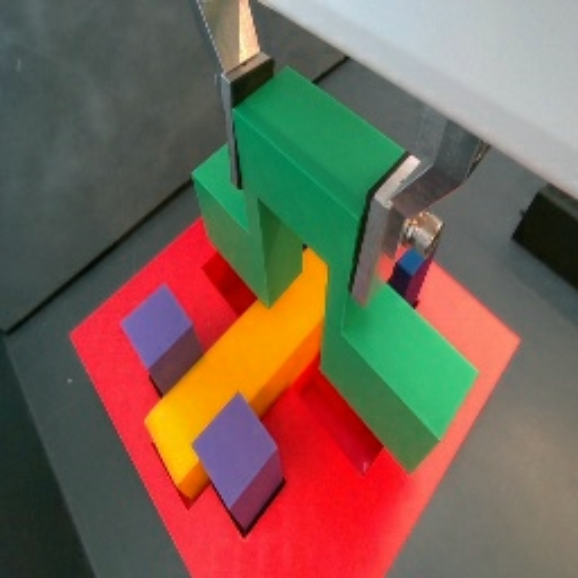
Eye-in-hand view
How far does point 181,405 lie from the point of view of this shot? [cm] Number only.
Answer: 20.5
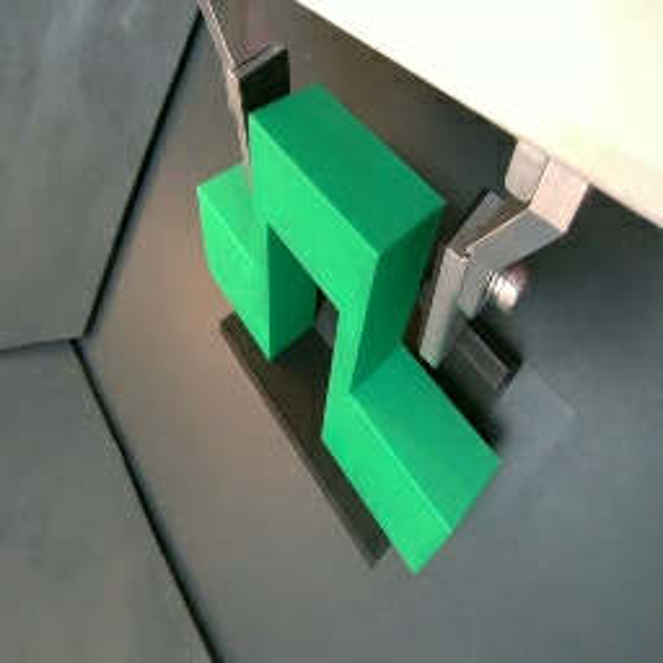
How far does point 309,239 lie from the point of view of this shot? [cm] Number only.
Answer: 13.3
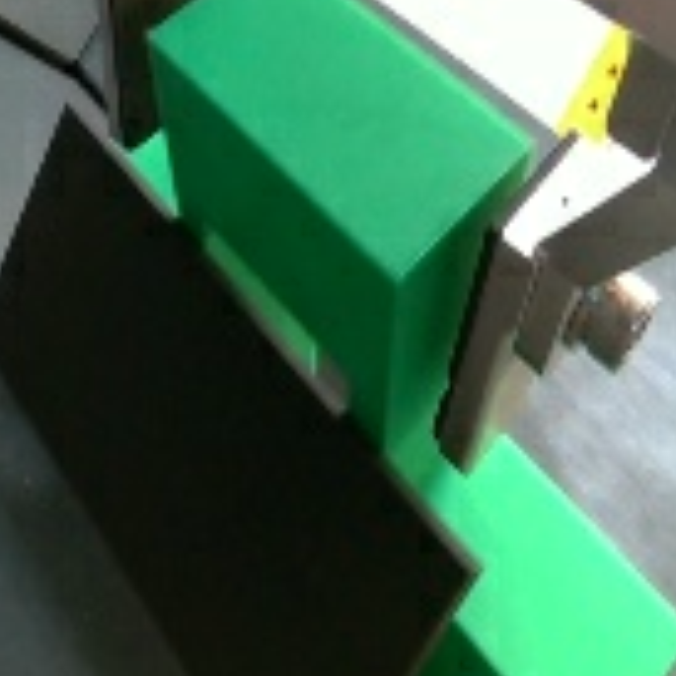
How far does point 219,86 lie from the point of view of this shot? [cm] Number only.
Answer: 12.9
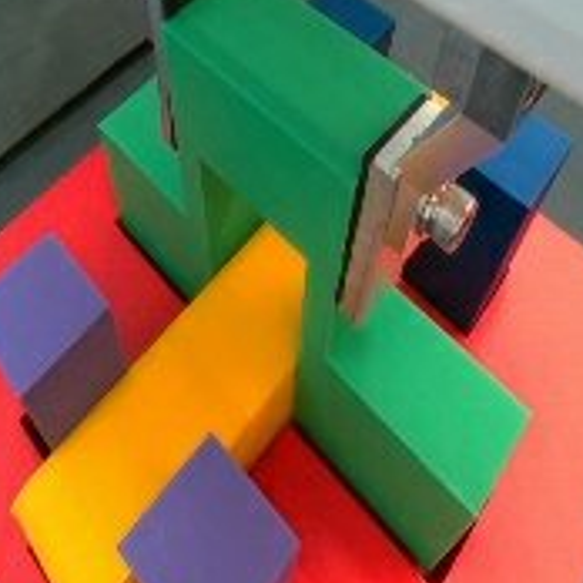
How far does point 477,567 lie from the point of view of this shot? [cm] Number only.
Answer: 17.2
